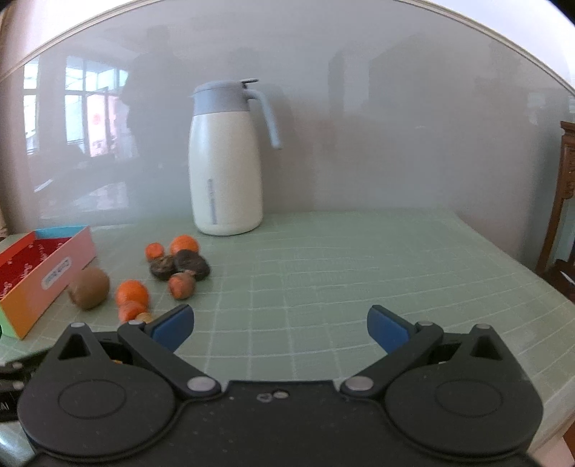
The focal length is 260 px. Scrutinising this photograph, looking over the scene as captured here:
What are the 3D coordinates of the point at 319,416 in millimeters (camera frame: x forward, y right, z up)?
(47, 8, -35)

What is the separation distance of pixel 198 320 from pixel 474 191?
2.323 feet

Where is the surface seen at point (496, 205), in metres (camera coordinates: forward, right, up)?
(0.580, 0.620, 0.111)

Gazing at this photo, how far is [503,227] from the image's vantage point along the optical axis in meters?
0.608

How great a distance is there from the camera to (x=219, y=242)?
1.424ft

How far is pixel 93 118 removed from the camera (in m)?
0.466

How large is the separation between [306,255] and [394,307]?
15.6 cm

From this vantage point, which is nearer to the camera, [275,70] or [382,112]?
[275,70]

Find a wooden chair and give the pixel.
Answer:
[560, 201]

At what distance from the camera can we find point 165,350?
6.9 centimetres

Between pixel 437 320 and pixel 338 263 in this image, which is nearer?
pixel 437 320

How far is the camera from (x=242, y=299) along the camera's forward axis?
11.58 inches

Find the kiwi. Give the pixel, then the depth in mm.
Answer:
(90, 293), 252 mm

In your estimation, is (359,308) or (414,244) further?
(414,244)

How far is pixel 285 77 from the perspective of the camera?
46.3cm

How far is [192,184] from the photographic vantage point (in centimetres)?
43.6

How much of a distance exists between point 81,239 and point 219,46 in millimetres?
451

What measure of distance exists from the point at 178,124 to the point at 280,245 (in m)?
0.339

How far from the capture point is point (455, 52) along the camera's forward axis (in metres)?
0.420
